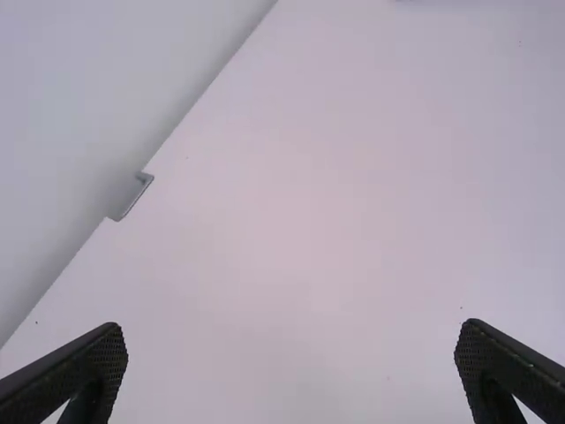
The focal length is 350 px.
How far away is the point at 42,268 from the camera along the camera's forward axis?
376 mm

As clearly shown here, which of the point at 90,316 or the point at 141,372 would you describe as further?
the point at 90,316

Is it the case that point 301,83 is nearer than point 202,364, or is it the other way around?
point 202,364

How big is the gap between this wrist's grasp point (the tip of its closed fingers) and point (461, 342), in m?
0.046

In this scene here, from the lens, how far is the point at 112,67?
14.99 inches

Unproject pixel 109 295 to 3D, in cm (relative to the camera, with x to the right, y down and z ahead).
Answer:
(-17.1, 7.6, 32.5)

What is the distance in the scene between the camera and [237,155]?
366 millimetres

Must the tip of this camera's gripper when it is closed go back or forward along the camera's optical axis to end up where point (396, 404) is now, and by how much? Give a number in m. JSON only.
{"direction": "forward", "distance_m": 0.101}

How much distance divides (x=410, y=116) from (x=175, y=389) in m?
0.296

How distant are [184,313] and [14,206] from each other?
21.8cm

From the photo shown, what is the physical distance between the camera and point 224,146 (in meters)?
0.383

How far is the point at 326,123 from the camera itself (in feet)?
1.126

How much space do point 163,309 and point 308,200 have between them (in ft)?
0.509

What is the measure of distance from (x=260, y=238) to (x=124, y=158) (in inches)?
9.18

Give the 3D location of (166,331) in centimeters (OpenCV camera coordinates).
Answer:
(-10.1, 9.5, 28.0)

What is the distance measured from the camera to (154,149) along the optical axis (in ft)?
1.468

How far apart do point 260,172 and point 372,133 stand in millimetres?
111

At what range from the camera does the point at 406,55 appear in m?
0.354

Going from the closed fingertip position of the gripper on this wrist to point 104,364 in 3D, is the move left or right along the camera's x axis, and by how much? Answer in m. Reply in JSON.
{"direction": "left", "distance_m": 0.046}

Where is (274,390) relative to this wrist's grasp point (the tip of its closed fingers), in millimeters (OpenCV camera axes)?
(-11, 80, 130)

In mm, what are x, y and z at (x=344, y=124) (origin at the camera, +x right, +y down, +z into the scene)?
(53, -87, 332)

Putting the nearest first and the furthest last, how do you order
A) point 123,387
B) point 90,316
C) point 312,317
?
point 312,317, point 123,387, point 90,316

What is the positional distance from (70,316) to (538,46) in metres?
0.496

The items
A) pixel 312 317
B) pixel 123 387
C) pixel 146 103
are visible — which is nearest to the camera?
pixel 312 317

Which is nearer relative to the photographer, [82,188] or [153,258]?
[153,258]

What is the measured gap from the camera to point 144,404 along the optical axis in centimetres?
25.2

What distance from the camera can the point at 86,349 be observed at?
3.03 inches
